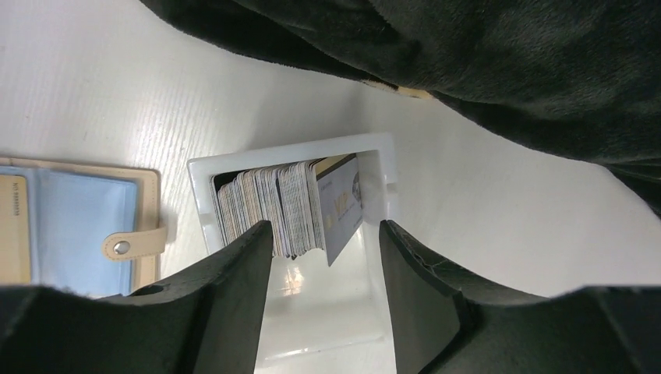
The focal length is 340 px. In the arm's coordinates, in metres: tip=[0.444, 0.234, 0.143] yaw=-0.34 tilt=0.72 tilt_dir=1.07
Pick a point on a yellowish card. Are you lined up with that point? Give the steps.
Yellowish card: at (15, 225)
Going straight down, the gripper lands at: (314, 202)
Offset right in the picture ≈ -0.219 m
Offset up in the picture ≈ -0.029 m
Picture right, in the arm's axes = (cos(yaw), sin(yaw)) = (cos(-0.34), sin(-0.34)) = (0.943, -0.333)
Picture up, in the arm's axes = (-sin(yaw), cos(yaw)) = (0.333, 0.943)
Move = offset right · picture right + offset up · picture up = -0.219 · (0.943, -0.333) + (-0.029) · (0.333, 0.943) = (-0.216, 0.046) m
Goal = tip + move = (0.444, 0.234) + (-0.216, 0.046) = (0.228, 0.280) m
Length of the move = √((-0.216)² + 0.046²) = 0.221 m
Lined up (within 0.02 m)? 0.221 ≥ 0.02, so no
